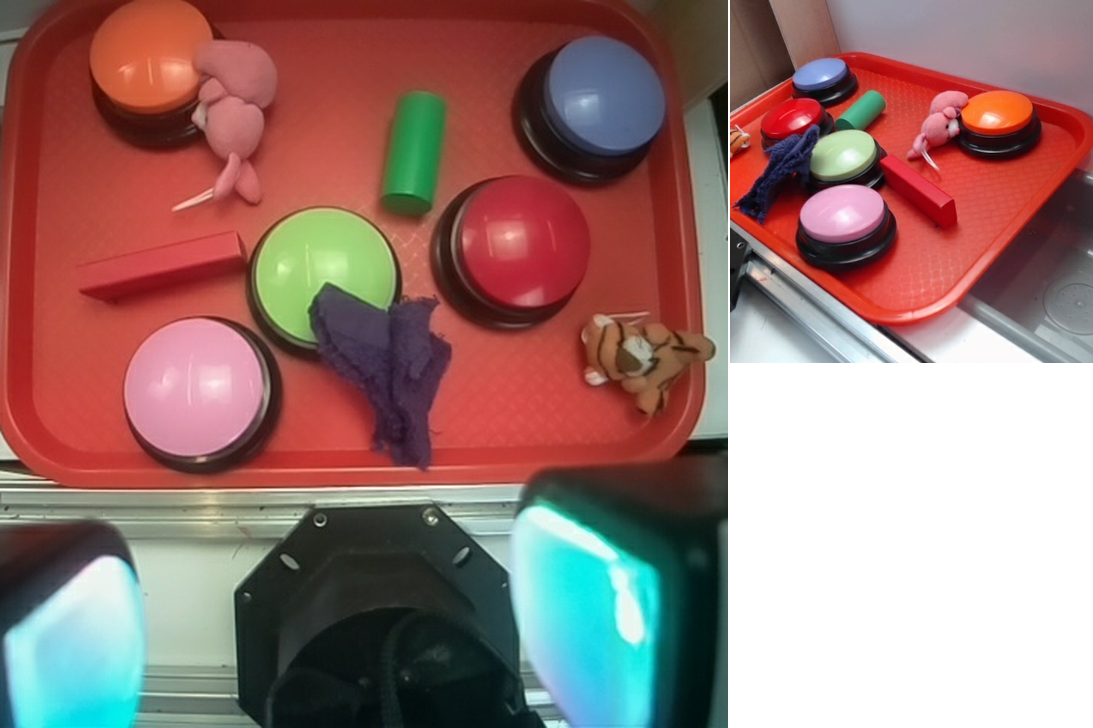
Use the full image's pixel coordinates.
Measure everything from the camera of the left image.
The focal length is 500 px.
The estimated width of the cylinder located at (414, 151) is 1 inch.
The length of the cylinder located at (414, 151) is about 3 inches.
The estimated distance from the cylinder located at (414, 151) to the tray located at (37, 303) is 9 inches.
